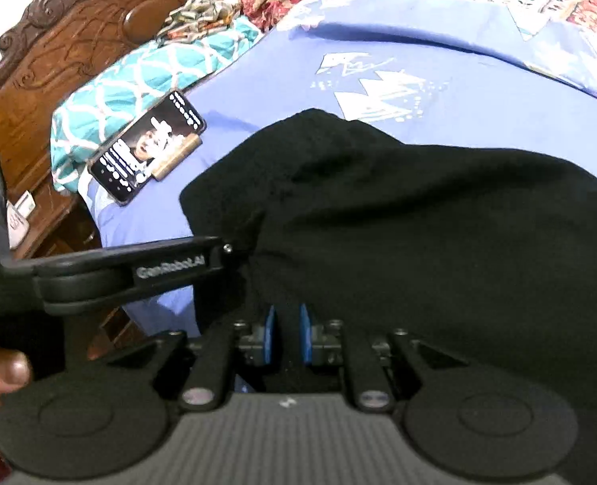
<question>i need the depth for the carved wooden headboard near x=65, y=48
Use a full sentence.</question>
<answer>Relative to the camera, the carved wooden headboard near x=65, y=48 sits at a depth of 504 millimetres.</answer>
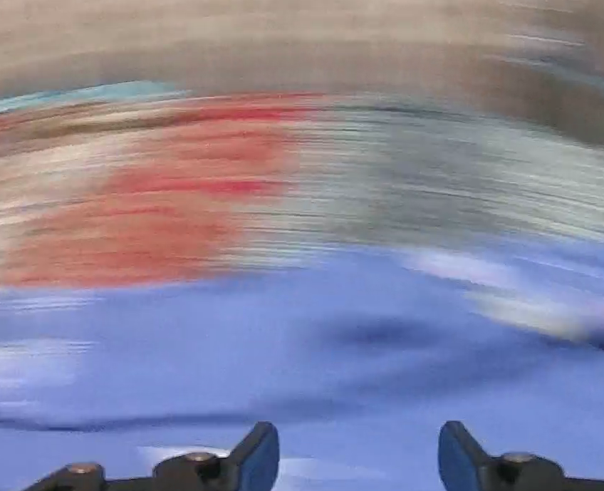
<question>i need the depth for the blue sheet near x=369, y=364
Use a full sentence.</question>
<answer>Relative to the camera, the blue sheet near x=369, y=364 sits at a depth of 441 millimetres.</answer>
